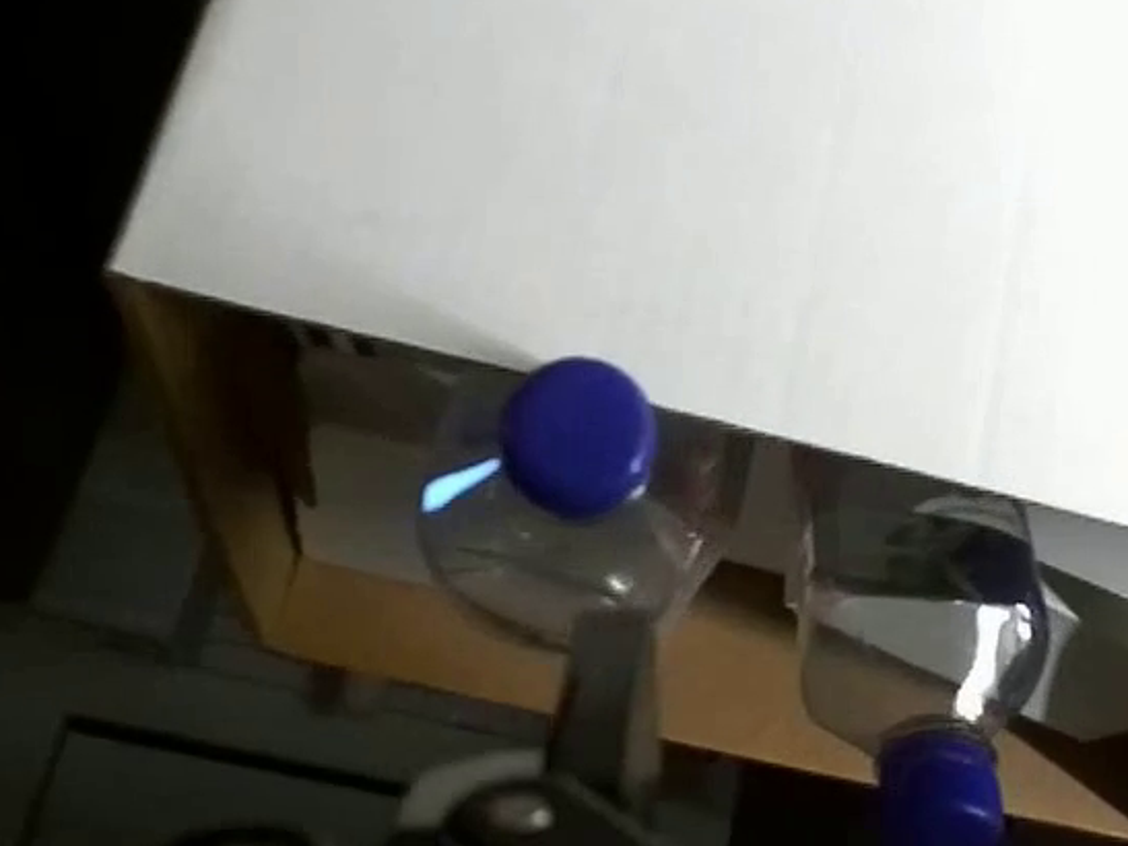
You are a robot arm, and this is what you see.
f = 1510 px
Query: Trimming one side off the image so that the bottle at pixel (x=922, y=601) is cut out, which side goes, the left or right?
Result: right
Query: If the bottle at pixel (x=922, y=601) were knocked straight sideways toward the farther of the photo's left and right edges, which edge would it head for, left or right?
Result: left
